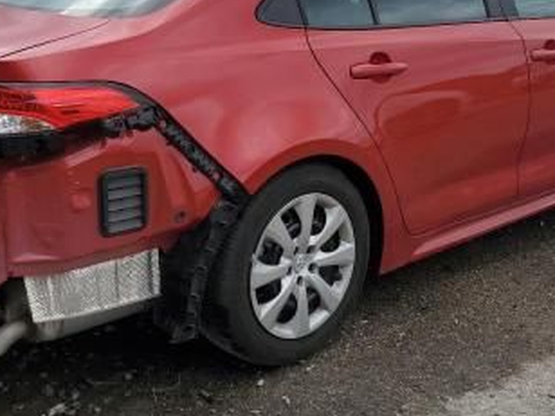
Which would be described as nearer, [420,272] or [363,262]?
[363,262]

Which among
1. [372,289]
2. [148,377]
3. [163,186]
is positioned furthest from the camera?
[372,289]

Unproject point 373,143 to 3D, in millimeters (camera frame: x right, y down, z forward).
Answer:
(335, -226, 3305)

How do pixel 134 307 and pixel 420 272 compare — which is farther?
pixel 420 272

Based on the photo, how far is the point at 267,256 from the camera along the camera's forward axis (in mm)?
3143

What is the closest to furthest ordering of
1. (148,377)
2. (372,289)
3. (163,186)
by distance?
1. (163,186)
2. (148,377)
3. (372,289)

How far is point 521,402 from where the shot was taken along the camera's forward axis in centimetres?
320

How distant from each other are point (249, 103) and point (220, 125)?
0.14 meters

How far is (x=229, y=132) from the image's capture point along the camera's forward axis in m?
2.89

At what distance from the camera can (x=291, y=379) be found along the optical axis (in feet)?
10.8

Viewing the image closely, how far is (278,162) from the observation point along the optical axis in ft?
9.82

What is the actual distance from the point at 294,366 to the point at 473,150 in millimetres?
1107

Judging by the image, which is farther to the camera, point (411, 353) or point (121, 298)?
point (411, 353)

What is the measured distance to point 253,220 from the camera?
3000 mm

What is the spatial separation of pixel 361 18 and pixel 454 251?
1476mm

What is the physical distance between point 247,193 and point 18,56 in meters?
0.80

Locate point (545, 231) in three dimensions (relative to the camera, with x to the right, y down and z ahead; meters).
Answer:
(1.32, 0.11, 4.72)

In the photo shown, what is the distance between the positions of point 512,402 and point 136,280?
1307mm

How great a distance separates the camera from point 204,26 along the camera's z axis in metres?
2.94

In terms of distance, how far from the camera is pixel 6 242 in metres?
2.66

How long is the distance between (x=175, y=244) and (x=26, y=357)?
33.0 inches

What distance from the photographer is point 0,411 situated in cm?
311

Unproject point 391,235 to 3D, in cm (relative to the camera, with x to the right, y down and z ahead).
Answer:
(42, 10, 355)
